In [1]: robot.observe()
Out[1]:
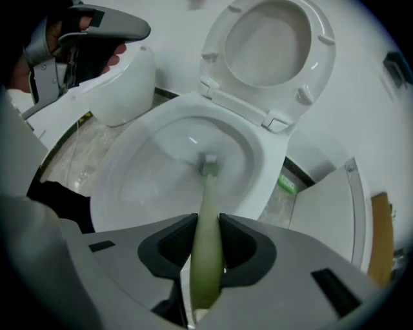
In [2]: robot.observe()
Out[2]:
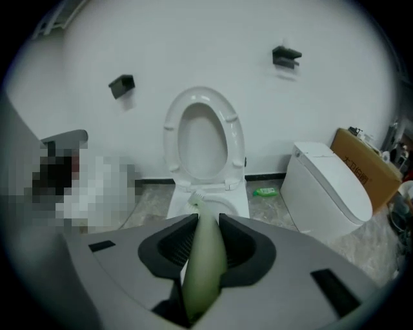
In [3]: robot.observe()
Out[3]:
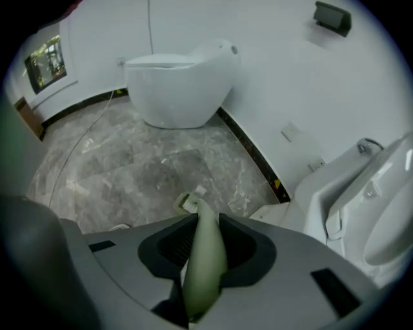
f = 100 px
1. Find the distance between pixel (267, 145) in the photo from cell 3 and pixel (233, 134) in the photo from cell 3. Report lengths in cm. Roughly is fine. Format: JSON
{"value_cm": 33}
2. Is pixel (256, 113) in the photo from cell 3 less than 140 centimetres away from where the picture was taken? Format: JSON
{"value": true}
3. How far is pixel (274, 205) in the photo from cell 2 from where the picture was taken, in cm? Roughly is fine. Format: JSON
{"value_cm": 74}
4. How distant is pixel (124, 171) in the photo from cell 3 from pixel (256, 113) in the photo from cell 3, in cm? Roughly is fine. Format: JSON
{"value_cm": 90}
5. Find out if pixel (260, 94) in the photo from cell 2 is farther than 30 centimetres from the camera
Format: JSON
{"value": true}
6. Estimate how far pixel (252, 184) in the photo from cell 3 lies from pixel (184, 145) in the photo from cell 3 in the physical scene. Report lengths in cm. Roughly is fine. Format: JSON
{"value_cm": 52}
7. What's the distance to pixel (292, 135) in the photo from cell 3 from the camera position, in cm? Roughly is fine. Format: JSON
{"value_cm": 44}
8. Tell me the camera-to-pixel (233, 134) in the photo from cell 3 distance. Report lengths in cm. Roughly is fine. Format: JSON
{"value_cm": 84}
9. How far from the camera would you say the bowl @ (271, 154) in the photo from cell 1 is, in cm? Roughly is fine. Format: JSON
{"value_cm": 22}
